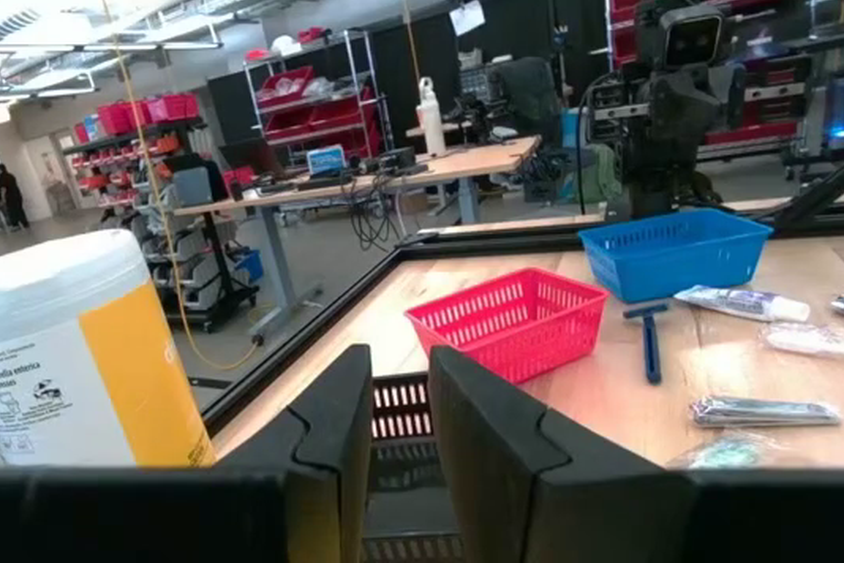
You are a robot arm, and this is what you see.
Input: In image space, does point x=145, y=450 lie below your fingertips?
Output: Yes.
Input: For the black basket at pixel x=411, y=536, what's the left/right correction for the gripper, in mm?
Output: 19 millimetres right to line up with the black basket.
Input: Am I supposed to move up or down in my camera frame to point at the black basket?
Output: The gripper should go down.
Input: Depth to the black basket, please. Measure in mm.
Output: Estimated at 262 millimetres.
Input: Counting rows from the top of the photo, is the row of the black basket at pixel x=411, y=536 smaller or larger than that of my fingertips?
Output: The row number is larger for the black basket at pixel x=411, y=536.
